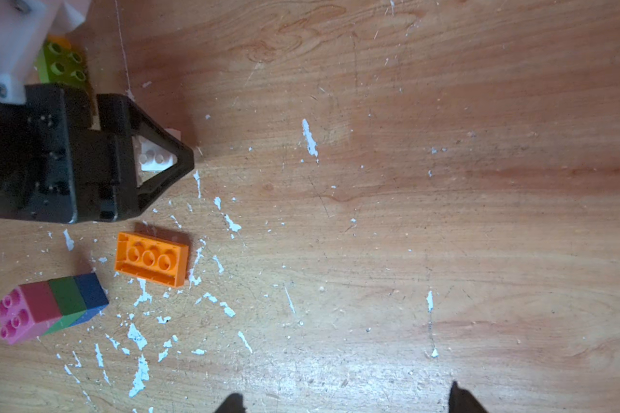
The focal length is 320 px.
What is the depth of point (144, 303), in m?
0.287
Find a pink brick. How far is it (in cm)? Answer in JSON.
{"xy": [27, 310], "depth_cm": 24.3}
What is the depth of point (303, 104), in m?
0.246
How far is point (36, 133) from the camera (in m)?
0.165
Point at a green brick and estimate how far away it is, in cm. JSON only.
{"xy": [63, 286], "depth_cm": 27.2}
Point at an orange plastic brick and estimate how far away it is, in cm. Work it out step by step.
Pixel: (150, 258)
Edges: (146, 278), (156, 238)
Apparent size = √((156 - 146)² + (278 - 238)²) = 41 px
Physical size ≈ 3.3 cm
Distance = focal length × physical size / apparent size = 320 × 3.3 / 41 = 25.8 cm
